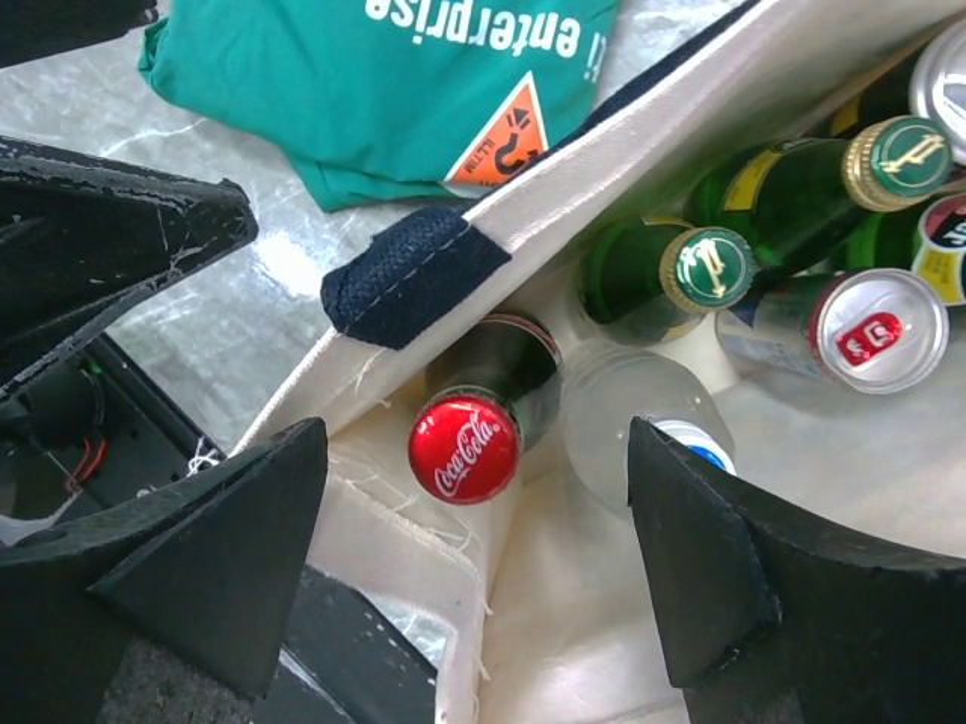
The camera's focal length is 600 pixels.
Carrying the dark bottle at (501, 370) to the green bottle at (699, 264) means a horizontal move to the right in the frame.
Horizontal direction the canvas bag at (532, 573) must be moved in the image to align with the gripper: left.
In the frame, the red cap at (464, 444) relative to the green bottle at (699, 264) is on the left.
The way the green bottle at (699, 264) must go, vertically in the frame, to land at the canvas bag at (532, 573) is down.
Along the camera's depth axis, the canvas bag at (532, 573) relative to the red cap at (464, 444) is farther.
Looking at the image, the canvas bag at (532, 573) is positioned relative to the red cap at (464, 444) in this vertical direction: down.
